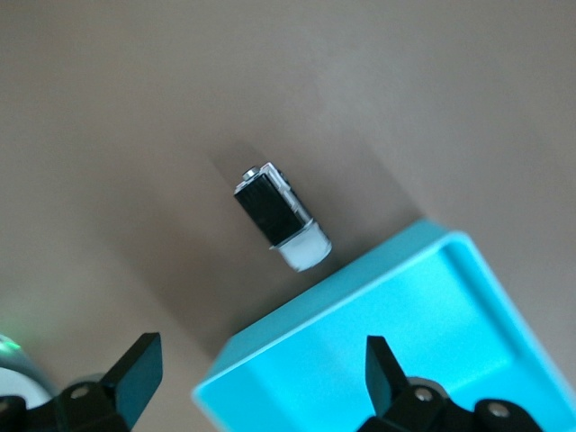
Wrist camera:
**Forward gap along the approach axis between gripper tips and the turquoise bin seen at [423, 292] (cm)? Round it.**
Around 25 centimetres

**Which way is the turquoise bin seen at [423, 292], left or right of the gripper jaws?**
Right

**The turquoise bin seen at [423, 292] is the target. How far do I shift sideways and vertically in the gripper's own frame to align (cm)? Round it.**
17 centimetres to the right; 6 centimetres down

